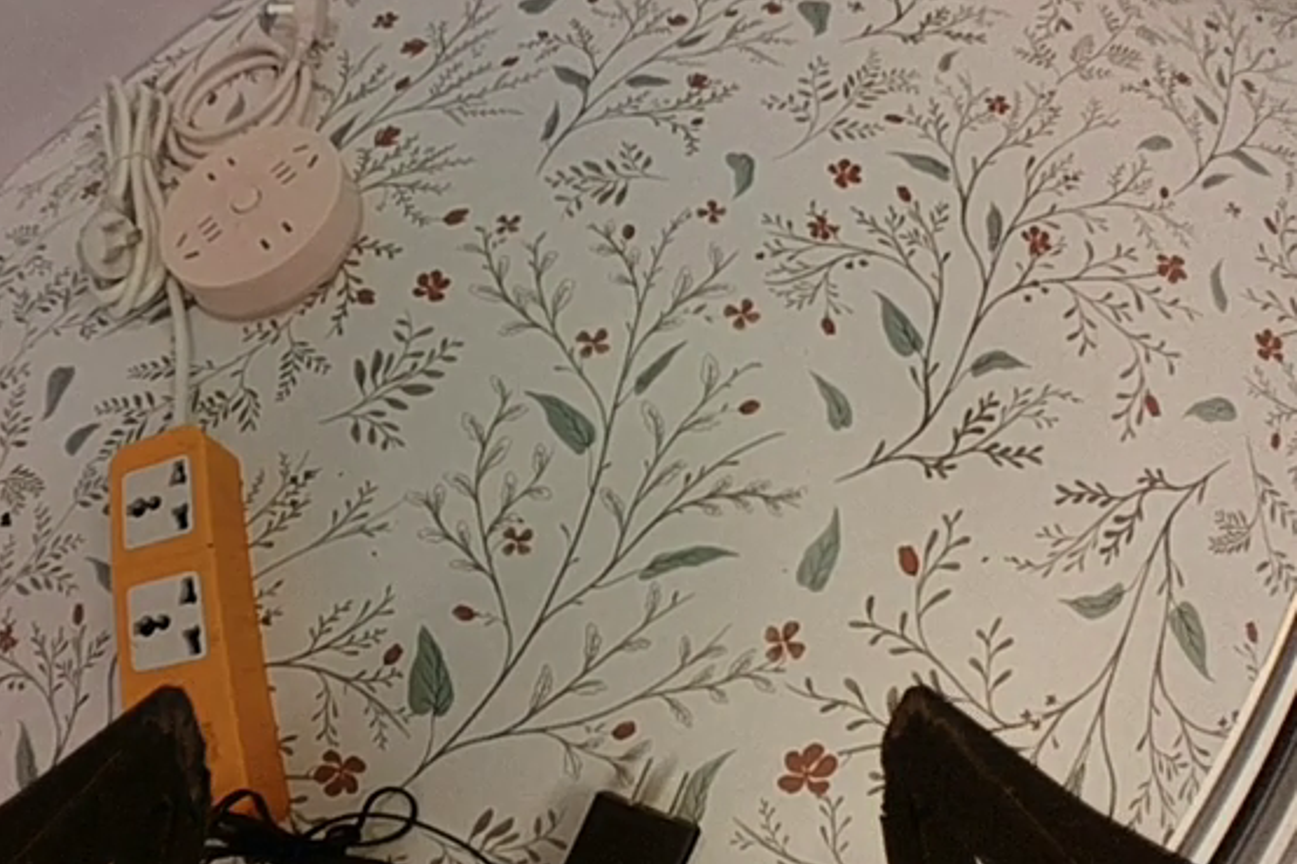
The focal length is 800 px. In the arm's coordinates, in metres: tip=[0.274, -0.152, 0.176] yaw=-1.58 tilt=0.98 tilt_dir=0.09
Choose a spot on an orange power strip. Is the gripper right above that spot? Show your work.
Orange power strip: at (181, 563)
Spot straight below the gripper: (620, 759)
Gap right in the picture ~ -0.159 m
Gap up in the picture ~ 0.064 m
Picture right, in the arm's axes = (cos(yaw), sin(yaw)) = (cos(-1.58), sin(-1.58)) = (-0.009, -1.000)
Picture up, in the arm's axes = (-sin(yaw), cos(yaw)) = (1.000, -0.009)
Move = gap right * picture right + gap up * picture up = -0.159 * (-0.009, -1.000) + 0.064 * (1.000, -0.009) = (0.065, 0.158) m
New position = tip + move = (0.274, -0.152) + (0.065, 0.158) = (0.339, 0.006) m
Length of the move = sqrt(0.065**2 + 0.158**2) = 0.171 m
Lined up (within 0.02 m)? 0.171 >= 0.02, so no
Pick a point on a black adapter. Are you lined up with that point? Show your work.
Black adapter: at (628, 855)
Spot straight below the gripper: (620, 759)
Gap right in the picture ~ 0.003 m
Gap up in the picture ~ -0.032 m
Picture right, in the arm's axes = (cos(yaw), sin(yaw)) = (cos(-1.58), sin(-1.58)) = (-0.009, -1.000)
Picture up, in the arm's axes = (-sin(yaw), cos(yaw)) = (1.000, -0.009)
Move = gap right * picture right + gap up * picture up = 0.003 * (-0.009, -1.000) + (-0.032) * (1.000, -0.009) = (-0.032, -0.003) m
New position = tip + move = (0.274, -0.152) + (-0.032, -0.003) = (0.242, -0.155) m
Length of the move = sqrt((-0.032)**2 + (-0.003)**2) = 0.032 m
Lined up (within 0.02 m)? 0.032 >= 0.02, so no
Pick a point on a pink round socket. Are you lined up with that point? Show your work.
Pink round socket: at (263, 218)
Spot straight below the gripper: (620, 759)
Gap right in the picture ~ -0.153 m
Gap up in the picture ~ 0.226 m
Picture right, in the arm's axes = (cos(yaw), sin(yaw)) = (cos(-1.58), sin(-1.58)) = (-0.009, -1.000)
Picture up, in the arm's axes = (-sin(yaw), cos(yaw)) = (1.000, -0.009)
Move = gap right * picture right + gap up * picture up = -0.153 * (-0.009, -1.000) + 0.226 * (1.000, -0.009) = (0.227, 0.151) m
New position = tip + move = (0.274, -0.152) + (0.227, 0.151) = (0.501, -0.001) m
Length of the move = sqrt(0.227**2 + 0.151**2) = 0.273 m
Lined up (within 0.02 m)? 0.273 >= 0.02, so no
